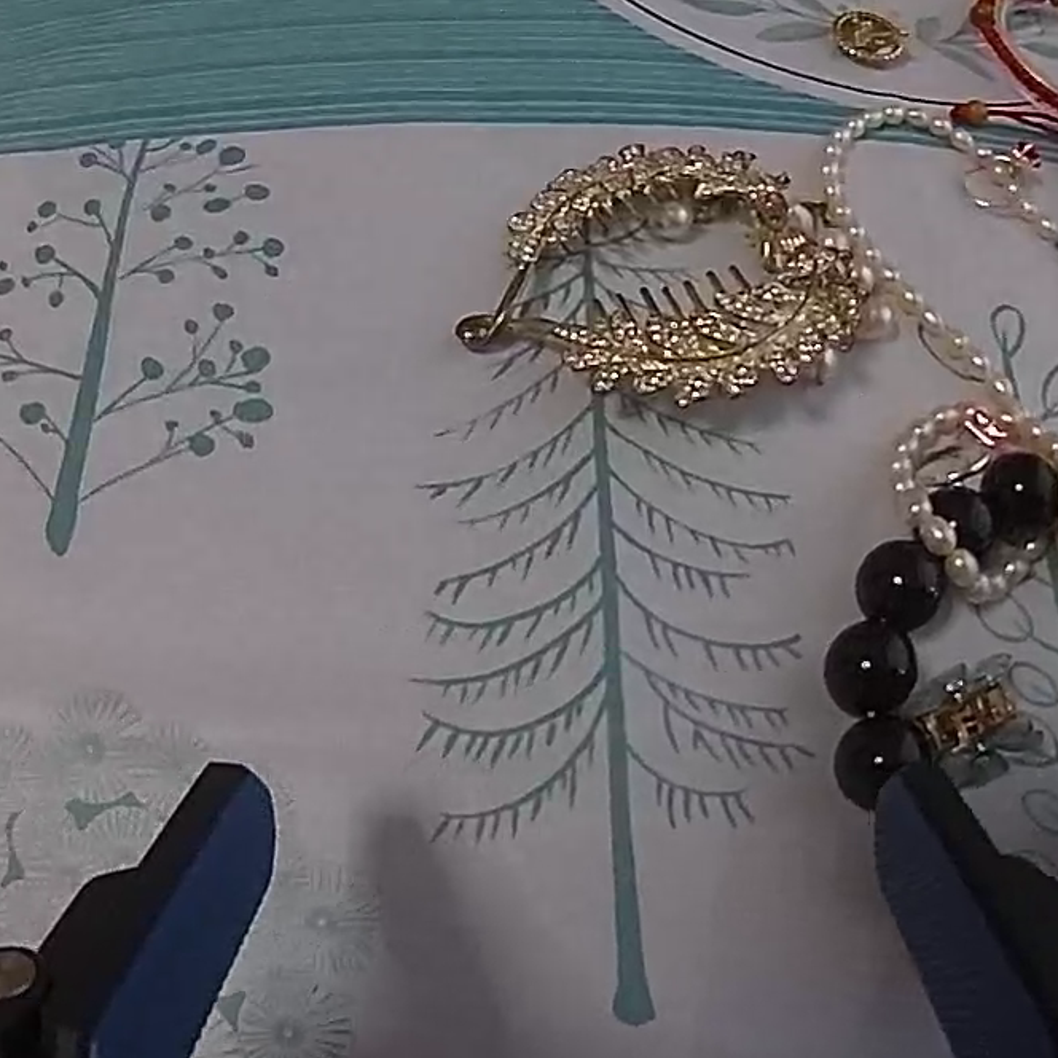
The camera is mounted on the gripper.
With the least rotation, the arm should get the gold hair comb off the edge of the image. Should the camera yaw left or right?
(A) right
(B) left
B

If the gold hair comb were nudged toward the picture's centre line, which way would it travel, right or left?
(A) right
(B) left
B

